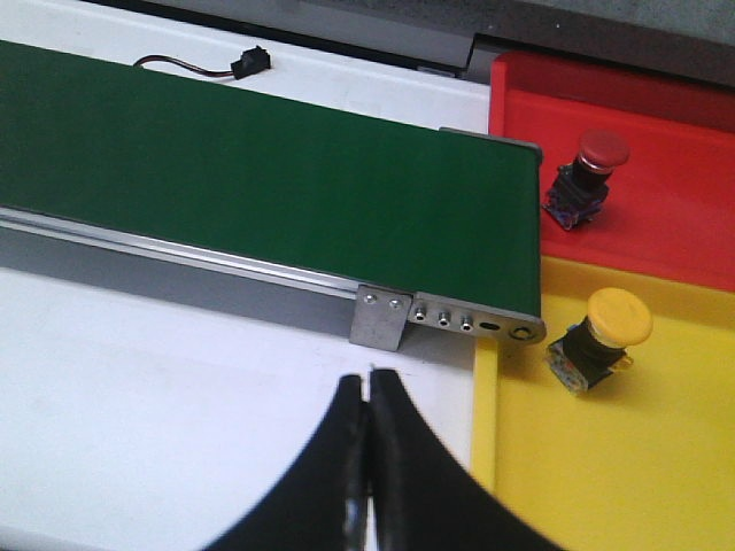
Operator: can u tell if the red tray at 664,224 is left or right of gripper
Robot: Right
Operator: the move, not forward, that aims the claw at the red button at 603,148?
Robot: 169 mm right, then 3 mm up
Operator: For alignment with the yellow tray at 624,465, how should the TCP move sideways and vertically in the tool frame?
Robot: 157 mm right, then 172 mm down
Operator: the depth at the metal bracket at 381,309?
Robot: 348 mm
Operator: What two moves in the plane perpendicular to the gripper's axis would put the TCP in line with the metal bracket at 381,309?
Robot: 6 mm right, then 78 mm down
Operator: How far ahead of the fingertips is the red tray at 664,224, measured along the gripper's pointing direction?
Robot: 367 mm
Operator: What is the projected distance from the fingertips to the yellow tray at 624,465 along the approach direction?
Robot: 191 mm
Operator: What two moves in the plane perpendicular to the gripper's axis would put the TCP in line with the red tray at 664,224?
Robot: 248 mm right, then 68 mm down
